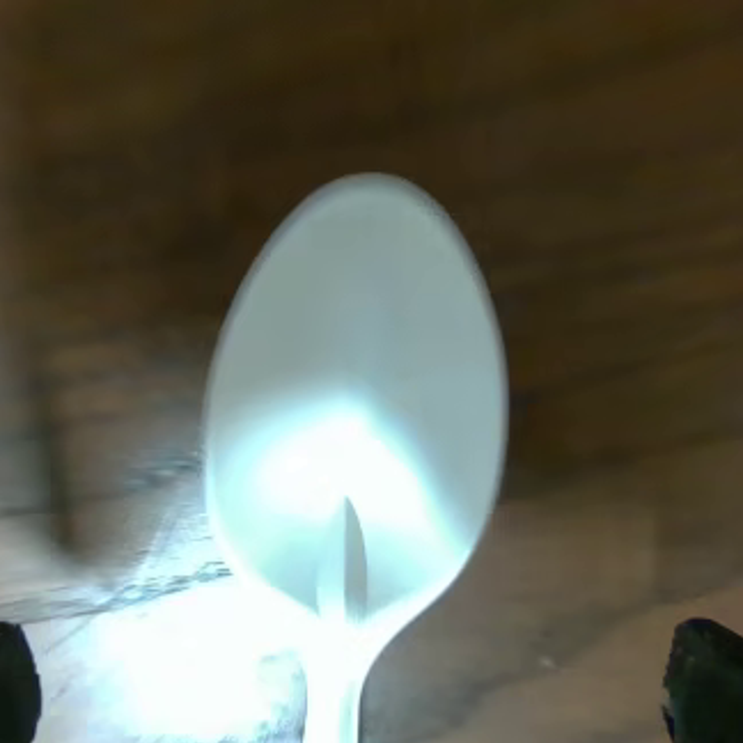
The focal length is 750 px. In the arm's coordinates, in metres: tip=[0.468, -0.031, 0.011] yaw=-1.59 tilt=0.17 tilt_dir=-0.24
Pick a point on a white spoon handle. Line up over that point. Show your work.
White spoon handle: pixel (331, 718)
Where the gripper would land: (333, 634)
Offset right in the image ≈ 0.000 m
Offset up in the image ≈ -0.021 m
Image right, in the arm's axes = (cos(yaw), sin(yaw)) = (cos(-1.59), sin(-1.59)) = (-0.019, -1.000)
Image up, in the arm's axes = (-sin(yaw), cos(yaw)) = (1.000, -0.019)
Move = offset right × image right + offset up × image up = 0.000 × (-0.019, -1.000) + (-0.021) × (1.000, -0.019) = (-0.021, 0.000) m
New position = tip + move = (0.468, -0.031) + (-0.021, 0.000) = (0.447, -0.031) m
Distance to move = √((-0.021)² + 0.000²) = 0.021 m
Lined up before the move (within 0.02 m)? 0.021 ≥ 0.02, so no
